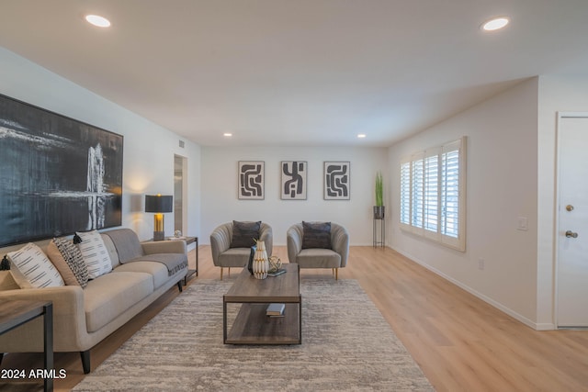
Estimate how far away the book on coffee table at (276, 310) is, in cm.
286.7
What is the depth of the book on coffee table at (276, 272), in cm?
323.0
